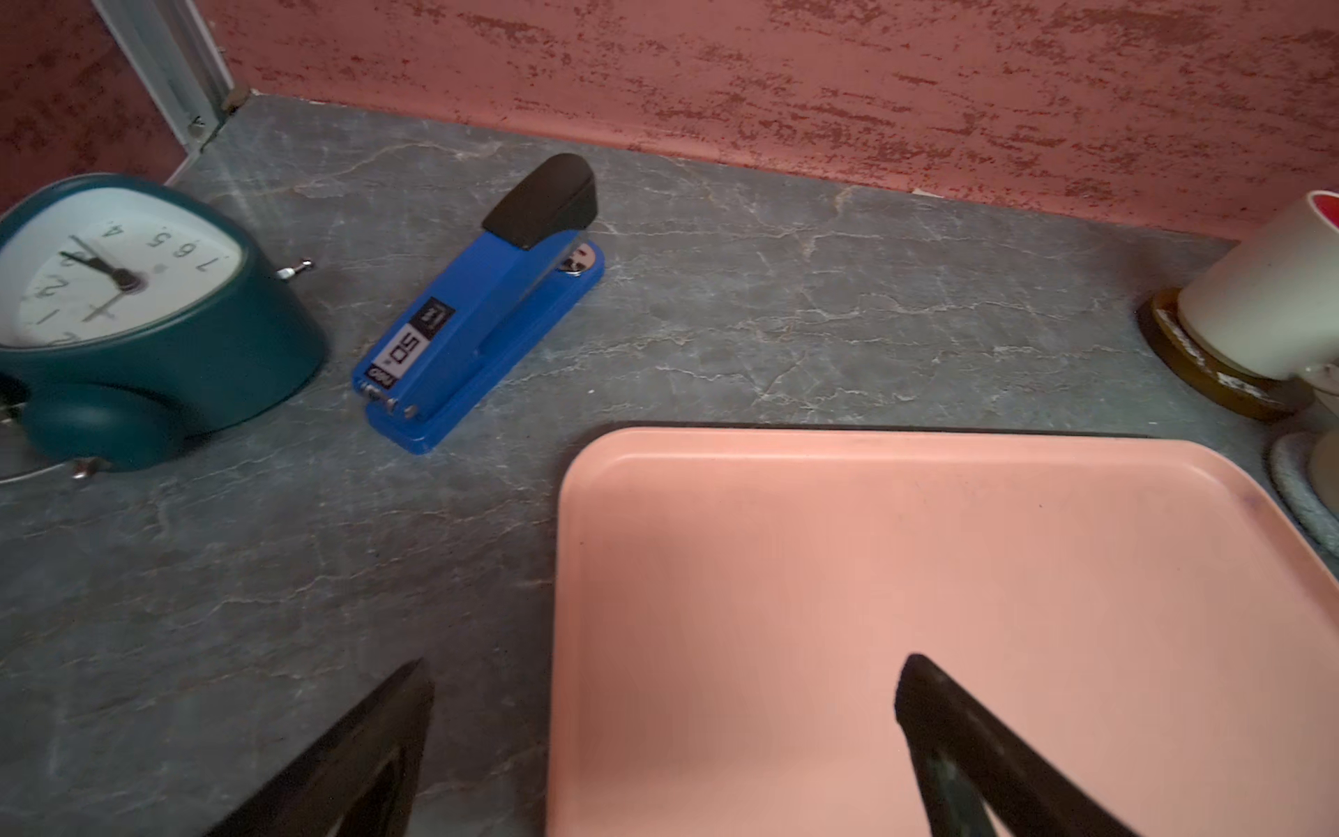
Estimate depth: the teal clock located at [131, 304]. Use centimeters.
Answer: About 16.2 cm
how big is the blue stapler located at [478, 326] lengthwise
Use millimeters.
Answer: About 147 mm
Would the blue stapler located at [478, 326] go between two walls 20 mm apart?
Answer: No
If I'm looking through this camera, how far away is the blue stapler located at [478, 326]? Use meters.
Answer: About 0.205 m
